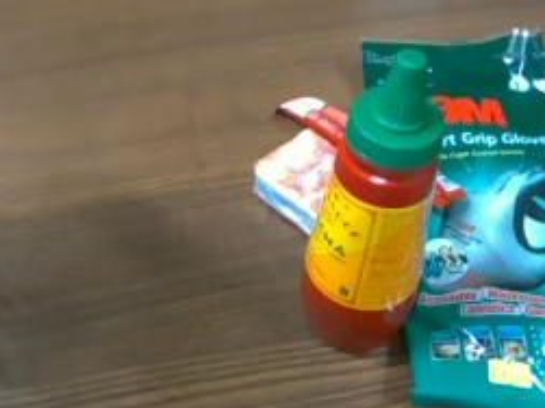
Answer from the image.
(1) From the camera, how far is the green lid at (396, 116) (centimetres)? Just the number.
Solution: 28.8
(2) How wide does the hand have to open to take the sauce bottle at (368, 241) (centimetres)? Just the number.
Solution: 4.3
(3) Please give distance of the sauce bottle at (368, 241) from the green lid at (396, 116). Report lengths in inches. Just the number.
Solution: 2.6
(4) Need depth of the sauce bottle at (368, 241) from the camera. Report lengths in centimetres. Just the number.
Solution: 32.0
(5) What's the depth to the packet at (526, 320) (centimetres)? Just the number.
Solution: 38.0
